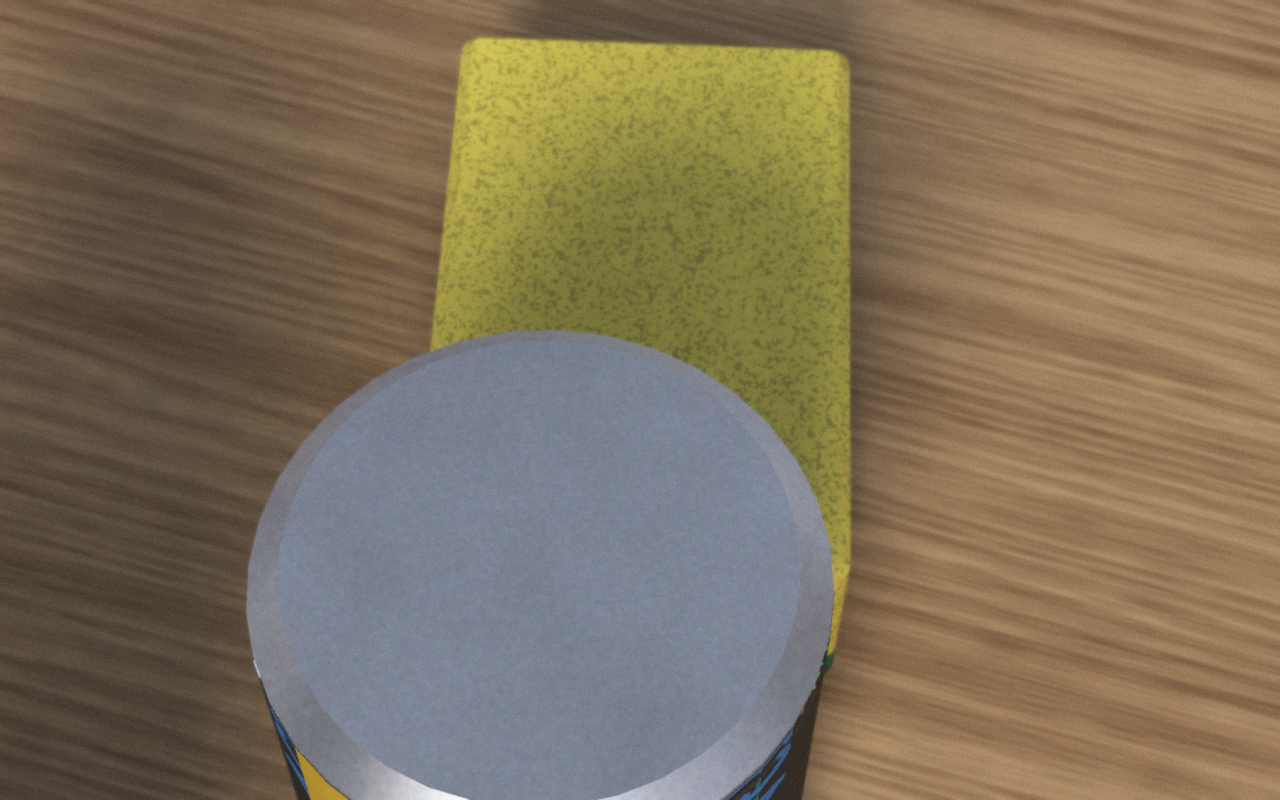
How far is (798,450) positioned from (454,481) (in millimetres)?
110

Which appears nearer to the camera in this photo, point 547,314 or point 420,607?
point 420,607

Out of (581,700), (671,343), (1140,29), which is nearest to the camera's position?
(581,700)

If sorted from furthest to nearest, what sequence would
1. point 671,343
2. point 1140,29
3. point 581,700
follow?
point 1140,29
point 671,343
point 581,700

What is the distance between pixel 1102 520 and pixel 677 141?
97mm

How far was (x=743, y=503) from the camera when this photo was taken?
267 mm

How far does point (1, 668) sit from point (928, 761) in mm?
152

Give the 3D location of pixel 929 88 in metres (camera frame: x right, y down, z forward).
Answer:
(0.055, -0.060, 0.452)

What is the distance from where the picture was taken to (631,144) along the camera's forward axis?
39.8cm

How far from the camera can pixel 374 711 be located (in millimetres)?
253

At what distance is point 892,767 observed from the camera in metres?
0.381

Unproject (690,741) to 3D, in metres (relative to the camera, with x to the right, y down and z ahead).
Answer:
(0.005, 0.036, 0.252)

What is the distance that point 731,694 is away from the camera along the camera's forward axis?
0.254 m

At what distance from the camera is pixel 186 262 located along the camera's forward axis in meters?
0.430

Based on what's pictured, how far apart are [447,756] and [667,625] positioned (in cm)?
2.8

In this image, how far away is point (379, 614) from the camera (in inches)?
10.20

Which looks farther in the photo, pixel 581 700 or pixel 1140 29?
pixel 1140 29

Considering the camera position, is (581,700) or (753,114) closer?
(581,700)

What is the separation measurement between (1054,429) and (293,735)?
19.5cm

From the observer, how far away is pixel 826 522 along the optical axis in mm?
361

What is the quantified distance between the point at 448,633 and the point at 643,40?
0.222m

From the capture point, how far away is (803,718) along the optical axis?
0.861 feet

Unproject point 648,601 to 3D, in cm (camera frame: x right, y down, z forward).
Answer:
(0.1, 2.2, 26.0)
